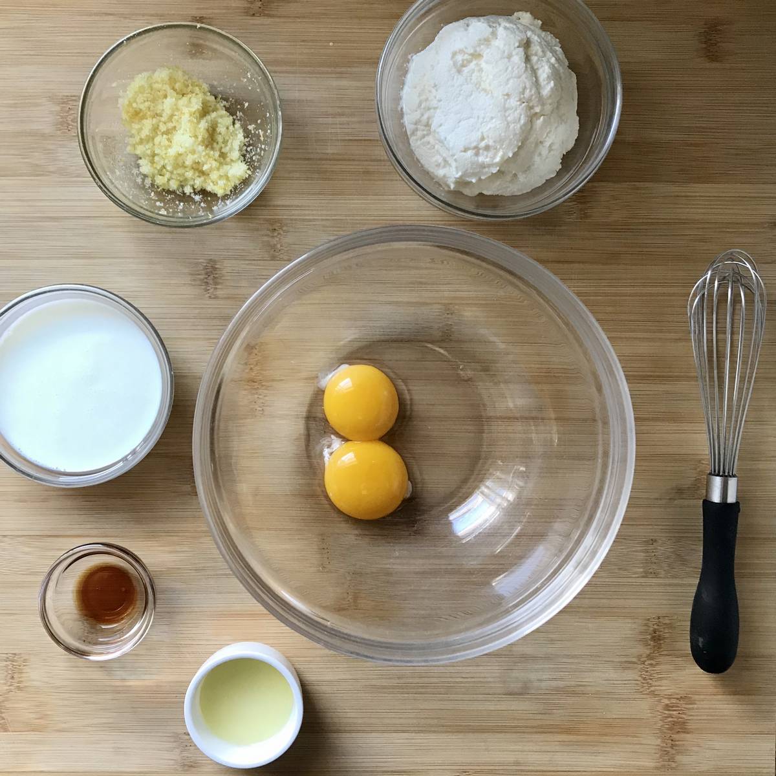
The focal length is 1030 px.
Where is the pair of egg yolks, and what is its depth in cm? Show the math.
Position in the image: (364, 455)
Endpoints: (357, 364), (368, 519)
Size in the image = √((368 - 357)² + (519 - 364)²) = 155 px
True size ≈ 8.1 cm
Distance from the camera = focal length · true size / size in the image = 1030 · 8.1 / 155 = 53.8 cm
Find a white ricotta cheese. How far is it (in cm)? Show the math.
Position in the image: (491, 105)
Endpoints: (478, 193), (502, 16)
Size in the image = √((502 - 478)² + (193 - 16)²) = 179 px
True size ≈ 8.9 cm
Distance from the camera = focal length · true size / size in the image = 1030 · 8.9 / 179 = 51.2 cm
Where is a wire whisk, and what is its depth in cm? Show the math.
Position in the image: (725, 418)
Endpoints: (712, 672), (731, 251)
Size in the image = √((731 - 712)² + (672 - 251)²) = 421 px
True size ≈ 22.3 cm
Distance from the camera = focal length · true size / size in the image = 1030 · 22.3 / 421 = 54.6 cm
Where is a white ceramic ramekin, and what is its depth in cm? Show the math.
Position in the image: (251, 749)
Endpoints: (231, 767), (257, 643)
Size in the image = √((257 - 231)² + (767 - 643)²) = 127 px
True size ≈ 6.5 cm
Distance from the camera = focal length · true size / size in the image = 1030 · 6.5 / 127 = 52.7 cm
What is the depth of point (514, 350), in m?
0.547
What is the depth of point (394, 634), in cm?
53.9
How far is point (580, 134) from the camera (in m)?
0.544
